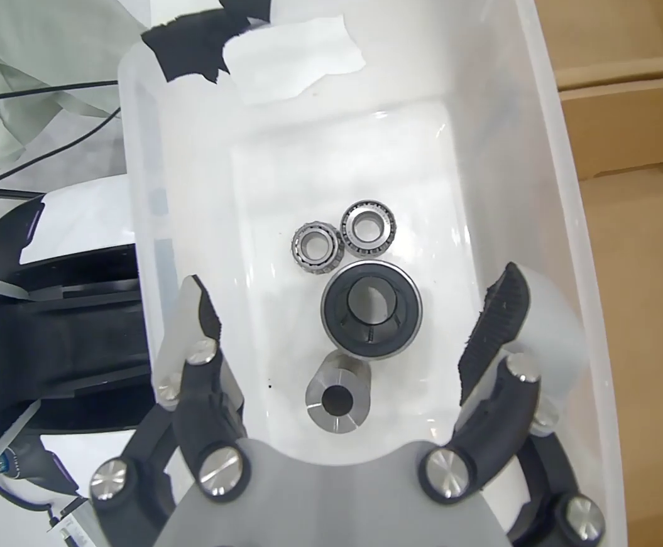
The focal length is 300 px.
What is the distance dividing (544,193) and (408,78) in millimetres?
121

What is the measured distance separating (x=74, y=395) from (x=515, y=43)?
74.9 cm

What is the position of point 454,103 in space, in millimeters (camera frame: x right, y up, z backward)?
(86, 121, -201)

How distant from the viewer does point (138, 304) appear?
56.9cm

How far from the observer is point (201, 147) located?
0.234m

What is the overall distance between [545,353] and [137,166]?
0.181 metres

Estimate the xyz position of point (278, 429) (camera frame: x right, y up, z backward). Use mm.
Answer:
(-40, -116, -226)

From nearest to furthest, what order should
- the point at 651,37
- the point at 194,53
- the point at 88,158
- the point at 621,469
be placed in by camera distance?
the point at 621,469 < the point at 194,53 < the point at 651,37 < the point at 88,158

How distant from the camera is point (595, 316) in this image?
10.8cm

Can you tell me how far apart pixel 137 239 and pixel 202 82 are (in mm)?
96

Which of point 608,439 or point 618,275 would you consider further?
point 618,275

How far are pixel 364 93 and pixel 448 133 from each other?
6.6 cm

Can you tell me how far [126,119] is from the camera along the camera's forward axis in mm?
146

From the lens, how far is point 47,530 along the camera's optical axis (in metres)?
0.809

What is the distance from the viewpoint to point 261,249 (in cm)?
23.0

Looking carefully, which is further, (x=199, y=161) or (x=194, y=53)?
(x=199, y=161)

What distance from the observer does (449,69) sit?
181 millimetres

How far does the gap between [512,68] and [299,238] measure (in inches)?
6.02

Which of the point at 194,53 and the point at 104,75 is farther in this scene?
the point at 104,75

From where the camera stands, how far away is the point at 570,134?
0.499 ft

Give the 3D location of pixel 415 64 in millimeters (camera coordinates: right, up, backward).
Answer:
(51, 128, -174)

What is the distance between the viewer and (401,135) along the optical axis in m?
0.214

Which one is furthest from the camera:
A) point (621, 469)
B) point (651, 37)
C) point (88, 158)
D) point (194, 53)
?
point (88, 158)
